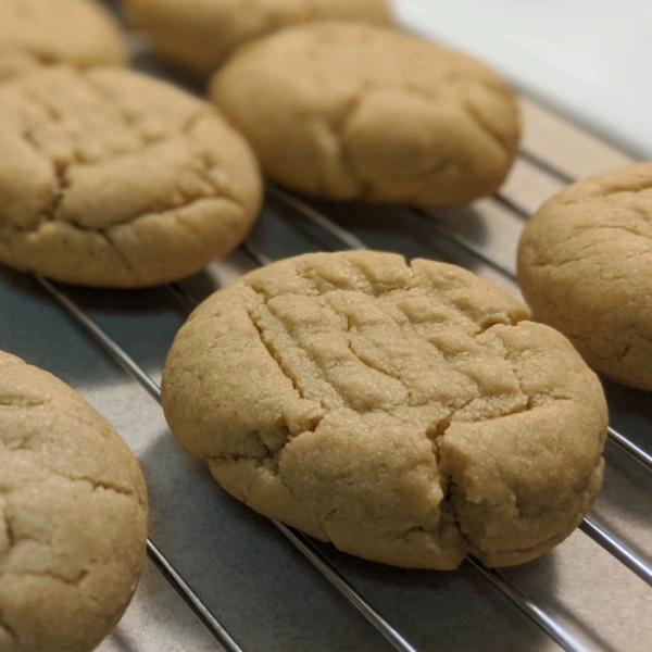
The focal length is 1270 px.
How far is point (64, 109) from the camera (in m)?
0.218
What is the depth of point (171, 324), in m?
0.211
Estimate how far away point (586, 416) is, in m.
0.168
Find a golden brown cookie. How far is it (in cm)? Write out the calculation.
Position in the image: (390, 409)
Endpoints: (172, 350), (602, 467)
Size in pixels = sqrt((602 - 172)^2 + (467 - 350)^2) = 446 px
True size ≈ 5.9 cm
Depth = focal length * true size / size in pixels = 1270 * 5.9 / 446 = 16.8 cm
